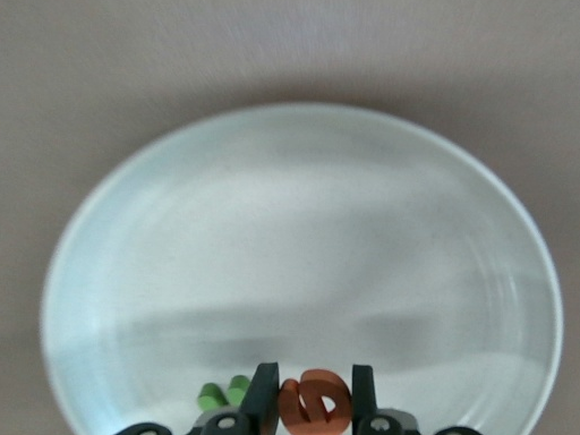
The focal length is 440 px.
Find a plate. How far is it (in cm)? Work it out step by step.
Position in the image: (304, 236)
Edges: (48, 273), (557, 279)
Size in pixels = sqrt((557 - 48)^2 + (279 - 273)^2) = 509 px
True size: about 18.4 cm
Depth = focal length * true size / size in pixels = 440 * 18.4 / 509 = 15.9 cm
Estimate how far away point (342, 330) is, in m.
0.190
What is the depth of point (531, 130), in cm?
17.1
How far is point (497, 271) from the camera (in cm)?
17.6
